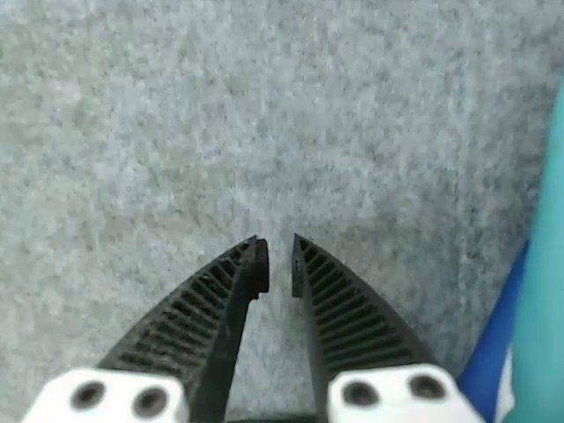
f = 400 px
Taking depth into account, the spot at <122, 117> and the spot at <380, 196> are 9.8 cm apart.
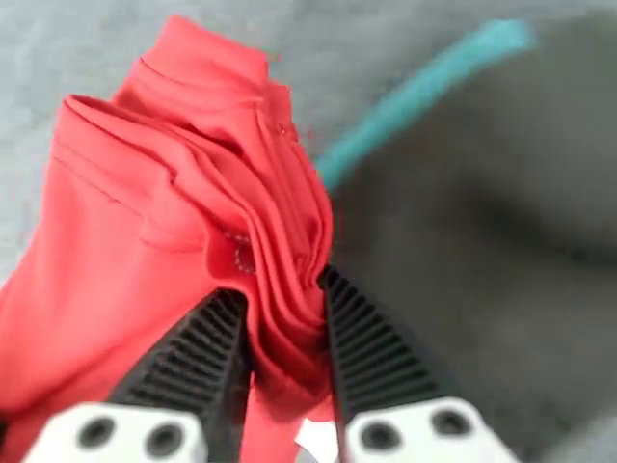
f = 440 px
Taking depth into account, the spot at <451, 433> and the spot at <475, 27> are 22.1 cm apart.
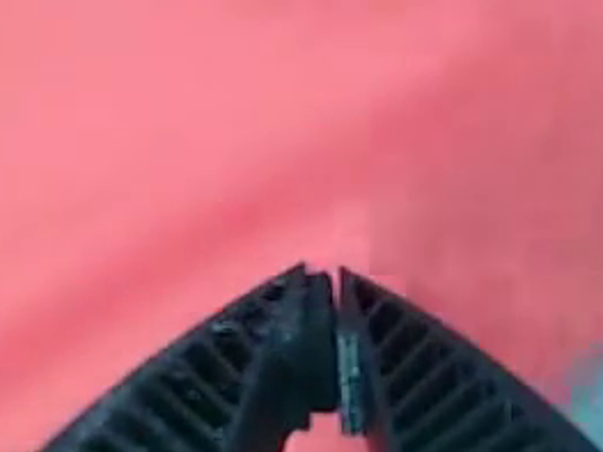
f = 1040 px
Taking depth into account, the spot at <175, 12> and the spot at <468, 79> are 4.5 cm apart.
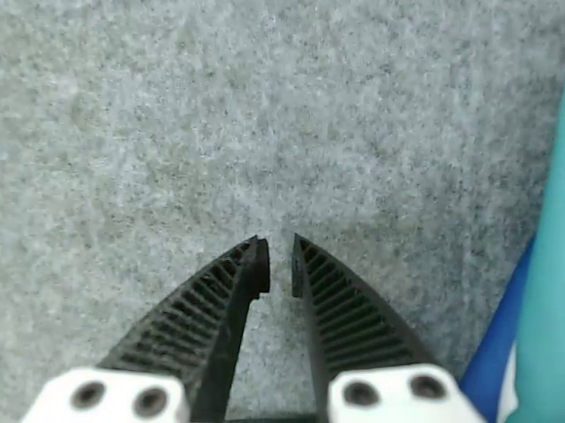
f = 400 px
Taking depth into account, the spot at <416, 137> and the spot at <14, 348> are 16.0 cm apart.
